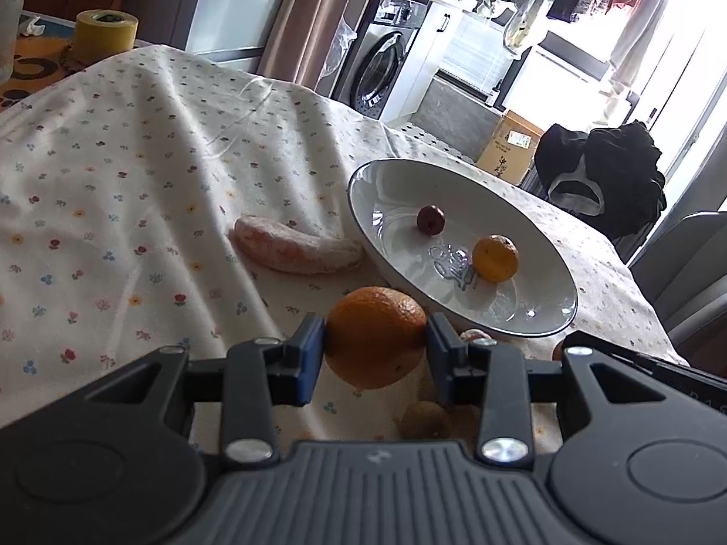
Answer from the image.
Q: If I poke the right side of the small dark red fruit at pixel (429, 220), as seen in the image, does it move closer to the yellow tape roll?
A: yes
Q: Would the claim 'the small dark red fruit at pixel (429, 220) sits to the left of the yellow tape roll from the camera's view' be accurate?
A: no
